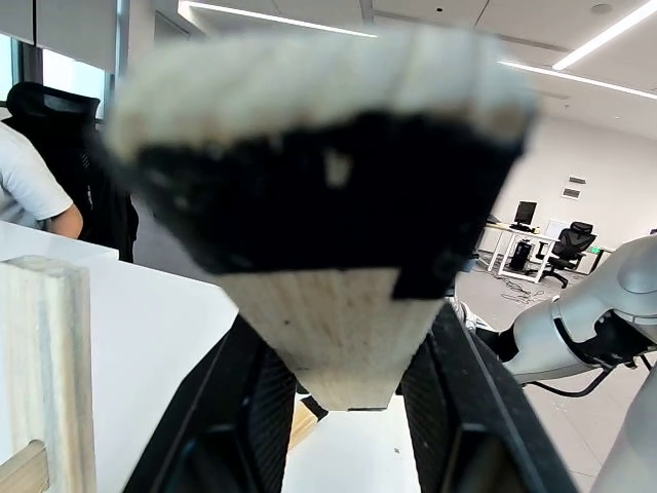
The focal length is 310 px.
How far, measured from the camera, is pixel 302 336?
5.5cm

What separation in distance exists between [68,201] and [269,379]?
44.22 inches

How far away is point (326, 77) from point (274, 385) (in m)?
0.056

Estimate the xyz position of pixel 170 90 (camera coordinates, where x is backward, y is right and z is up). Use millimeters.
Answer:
(-34, -18, 19)

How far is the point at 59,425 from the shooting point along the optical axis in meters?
0.158

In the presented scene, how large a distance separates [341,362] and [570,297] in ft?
1.121

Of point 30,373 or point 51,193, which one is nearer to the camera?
point 30,373

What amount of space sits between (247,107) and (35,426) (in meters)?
0.216

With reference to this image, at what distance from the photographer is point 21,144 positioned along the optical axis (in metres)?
0.808

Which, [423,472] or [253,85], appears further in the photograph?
[423,472]

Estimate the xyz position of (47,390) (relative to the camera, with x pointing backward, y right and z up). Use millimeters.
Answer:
(-154, -144, -62)

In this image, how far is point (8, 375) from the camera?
15.0 centimetres

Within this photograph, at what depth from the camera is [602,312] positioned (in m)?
0.284

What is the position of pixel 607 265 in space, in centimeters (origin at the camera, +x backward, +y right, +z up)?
(-29.2, 25.3, 0.1)

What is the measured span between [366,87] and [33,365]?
0.204 m

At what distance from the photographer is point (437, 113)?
0.028 m

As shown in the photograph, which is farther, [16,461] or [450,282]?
[16,461]

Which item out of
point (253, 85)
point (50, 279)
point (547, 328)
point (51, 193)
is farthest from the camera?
point (51, 193)

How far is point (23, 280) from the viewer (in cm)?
14.1

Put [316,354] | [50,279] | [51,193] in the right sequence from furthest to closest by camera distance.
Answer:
1. [51,193]
2. [50,279]
3. [316,354]

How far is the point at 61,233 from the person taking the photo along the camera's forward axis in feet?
2.817

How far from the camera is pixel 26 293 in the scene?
0.467 feet

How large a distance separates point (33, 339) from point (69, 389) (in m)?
0.031
